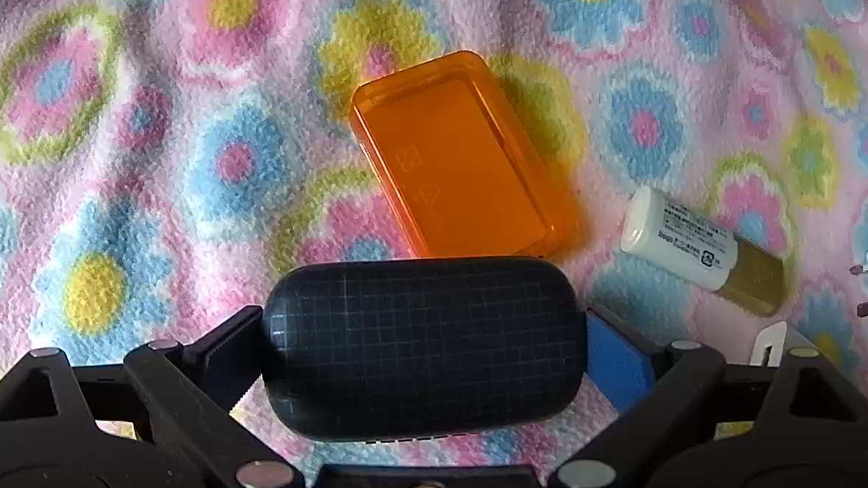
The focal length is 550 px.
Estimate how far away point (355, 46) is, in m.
0.215
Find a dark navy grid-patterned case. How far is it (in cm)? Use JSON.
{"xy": [423, 348], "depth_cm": 12.2}
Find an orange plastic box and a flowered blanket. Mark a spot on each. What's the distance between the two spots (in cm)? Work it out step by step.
Orange plastic box: at (459, 164), depth: about 19.8 cm
Flowered blanket: at (57, 91), depth: about 19.4 cm
Gap across the image: about 17.5 cm
Depth gap = 19.8 - 19.4 = 0.4 cm
Distance = sqrt(gap across the image^2 + depth gap^2) = sqrt(17.5^2 + 0.4^2) = 17.5 cm
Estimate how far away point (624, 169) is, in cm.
22.7
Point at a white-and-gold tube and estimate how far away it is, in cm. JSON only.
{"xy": [700, 246], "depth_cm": 20.0}
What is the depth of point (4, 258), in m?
0.166
